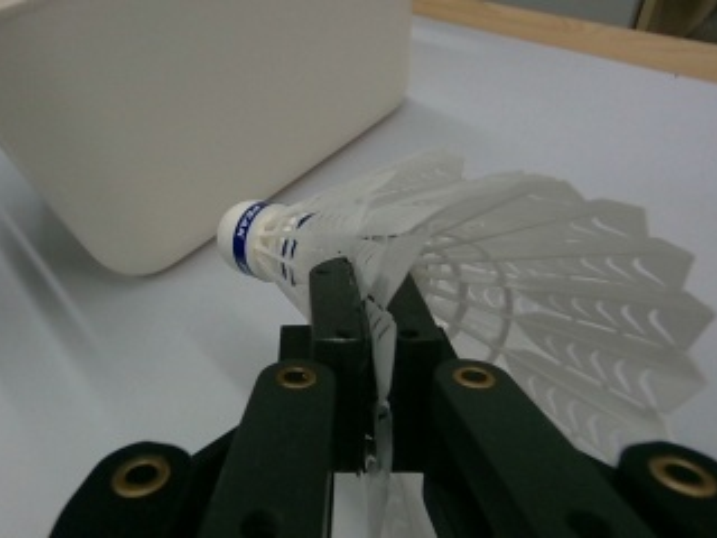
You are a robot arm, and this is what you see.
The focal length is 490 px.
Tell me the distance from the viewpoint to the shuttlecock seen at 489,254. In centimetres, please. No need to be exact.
roughly 14 centimetres
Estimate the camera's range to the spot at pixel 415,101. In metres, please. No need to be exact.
roughly 0.35 metres
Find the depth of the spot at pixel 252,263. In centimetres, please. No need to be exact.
roughly 16 centimetres
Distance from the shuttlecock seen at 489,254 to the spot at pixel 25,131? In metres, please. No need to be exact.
roughly 0.18 metres
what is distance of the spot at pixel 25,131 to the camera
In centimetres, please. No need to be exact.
roughly 18 centimetres
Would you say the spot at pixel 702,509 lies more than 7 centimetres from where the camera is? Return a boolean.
false
